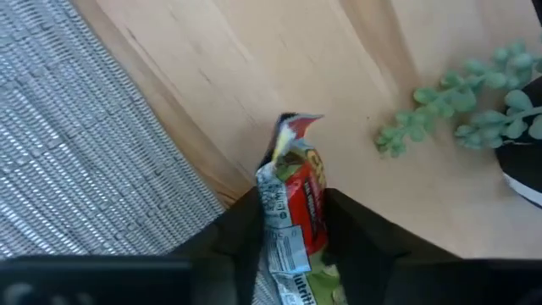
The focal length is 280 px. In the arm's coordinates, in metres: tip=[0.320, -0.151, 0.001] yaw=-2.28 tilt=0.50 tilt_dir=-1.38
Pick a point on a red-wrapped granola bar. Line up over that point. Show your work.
Red-wrapped granola bar: pixel (292, 213)
Spot straight below the gripper: (298, 203)
Error right in the picture ≈ -0.011 m
Error up in the picture ≈ 0.000 m
Picture right, in the arm's axes = (cos(yaw), sin(yaw)) = (cos(-2.28), sin(-2.28)) = (-0.651, -0.759)
Picture up, in the arm's axes = (-sin(yaw), cos(yaw)) = (0.759, -0.651)
Move = error right × picture right + error up × picture up = -0.011 × (-0.651, -0.759) + 0.000 × (0.759, -0.651) = (0.007, 0.008) m
Target = tip + move = (0.320, -0.151) + (0.007, 0.008) = (0.327, -0.143) m
Length of the move = √(0.007² + 0.008²) = 0.011 m
Lined up before the move (within 0.02 m)? 0.011 < 0.02, so yes
